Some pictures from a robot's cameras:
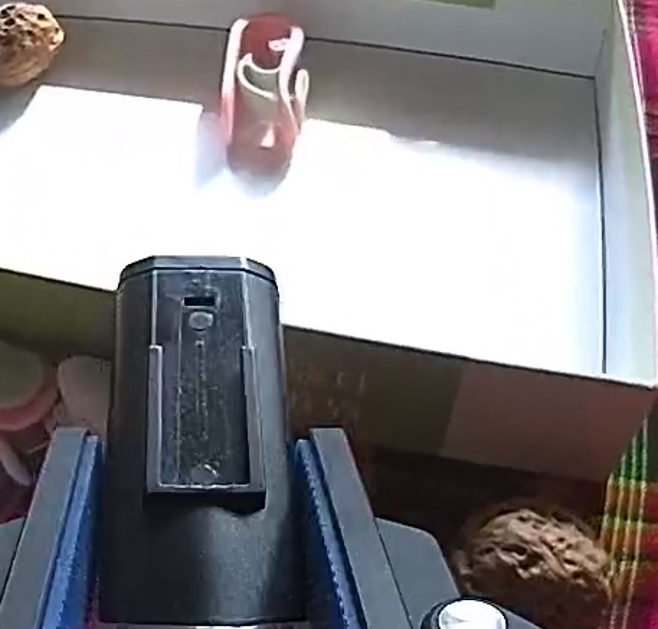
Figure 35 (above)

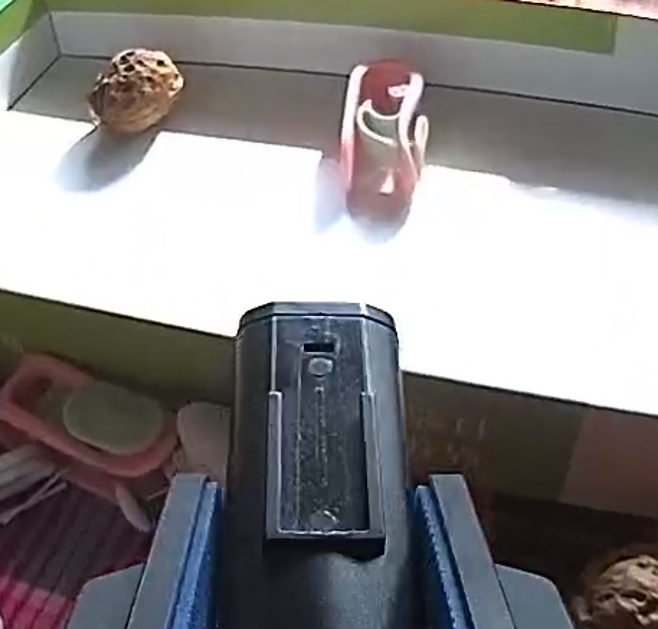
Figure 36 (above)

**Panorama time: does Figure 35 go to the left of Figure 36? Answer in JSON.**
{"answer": "no"}

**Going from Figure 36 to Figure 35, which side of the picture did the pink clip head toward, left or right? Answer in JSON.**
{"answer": "left"}

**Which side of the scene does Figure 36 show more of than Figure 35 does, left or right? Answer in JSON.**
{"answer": "left"}

